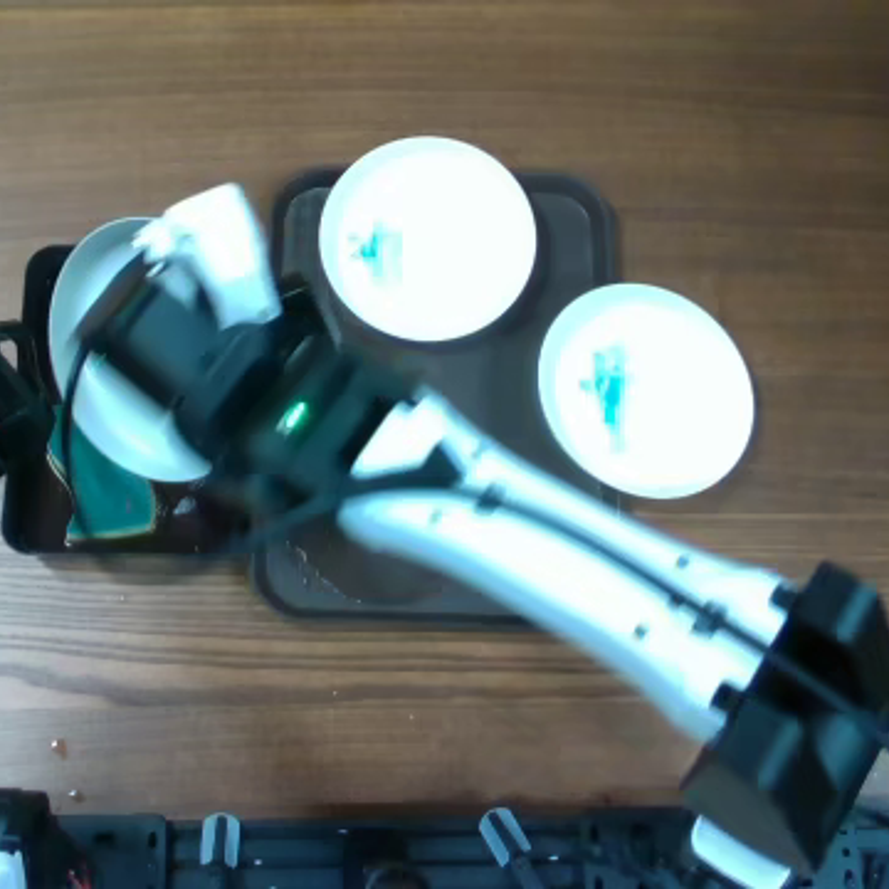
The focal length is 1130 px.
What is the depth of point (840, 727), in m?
0.46
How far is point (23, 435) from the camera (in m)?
0.55
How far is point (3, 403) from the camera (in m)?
0.55
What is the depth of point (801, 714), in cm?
46.8
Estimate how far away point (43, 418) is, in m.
0.55
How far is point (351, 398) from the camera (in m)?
0.49
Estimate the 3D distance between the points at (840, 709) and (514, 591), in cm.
14.1
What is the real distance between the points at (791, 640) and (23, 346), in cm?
40.4
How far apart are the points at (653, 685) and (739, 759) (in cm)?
5.2
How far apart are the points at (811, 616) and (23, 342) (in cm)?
40.4
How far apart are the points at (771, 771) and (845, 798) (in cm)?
8.3
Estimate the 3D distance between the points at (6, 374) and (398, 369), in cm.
18.8
